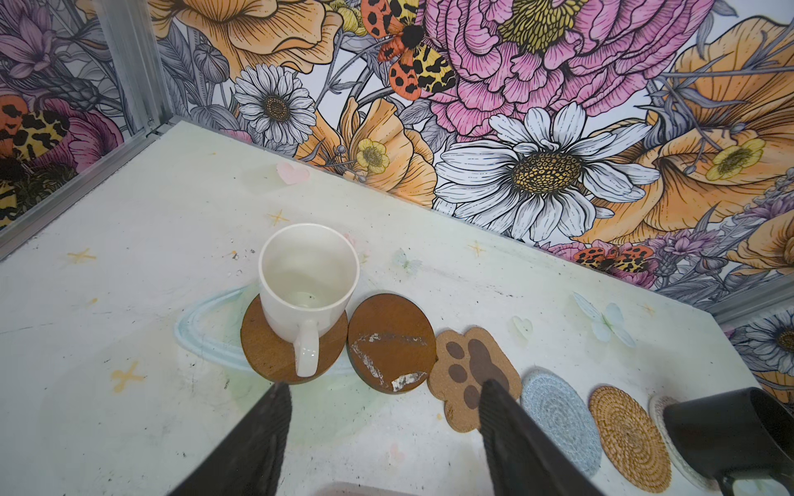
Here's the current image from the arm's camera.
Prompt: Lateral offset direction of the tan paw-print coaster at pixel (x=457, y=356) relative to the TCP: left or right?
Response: Right

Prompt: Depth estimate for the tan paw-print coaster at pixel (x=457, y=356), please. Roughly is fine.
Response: 35 centimetres

